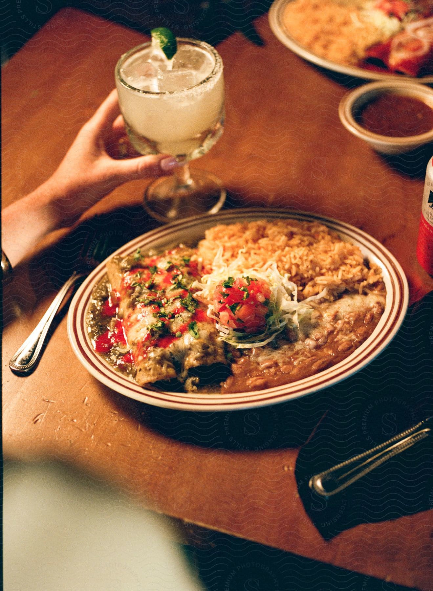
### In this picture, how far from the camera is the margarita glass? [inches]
It's 28.3 inches away.

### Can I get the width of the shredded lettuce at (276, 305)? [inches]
I'd estimate 4.0 inches.

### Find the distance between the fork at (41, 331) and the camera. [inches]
Roughly 27.5 inches.

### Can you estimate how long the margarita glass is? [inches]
It's 6.7 inches long.

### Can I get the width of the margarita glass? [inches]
Just about 3.8 inches.

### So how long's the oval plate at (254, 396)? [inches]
My estimate is 11.6 inches.

